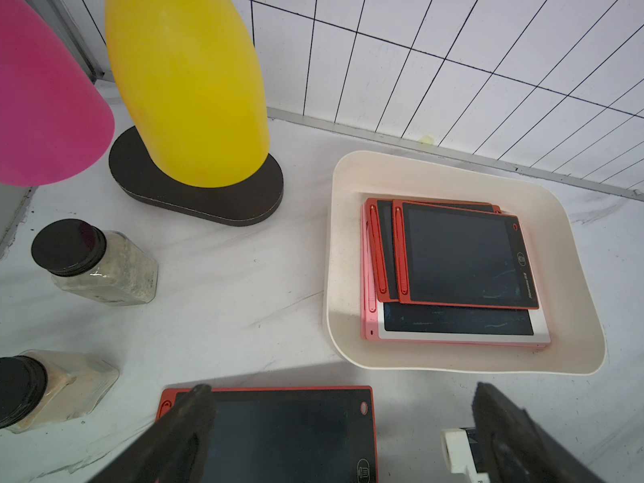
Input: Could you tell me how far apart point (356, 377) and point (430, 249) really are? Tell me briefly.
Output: About 7.7 inches.
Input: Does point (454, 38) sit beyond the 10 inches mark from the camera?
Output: yes
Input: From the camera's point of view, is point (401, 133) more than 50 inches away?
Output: no
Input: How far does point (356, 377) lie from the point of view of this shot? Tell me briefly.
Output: That's 13.0 inches.
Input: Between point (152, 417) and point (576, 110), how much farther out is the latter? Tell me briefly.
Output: Something like 5.3 inches.
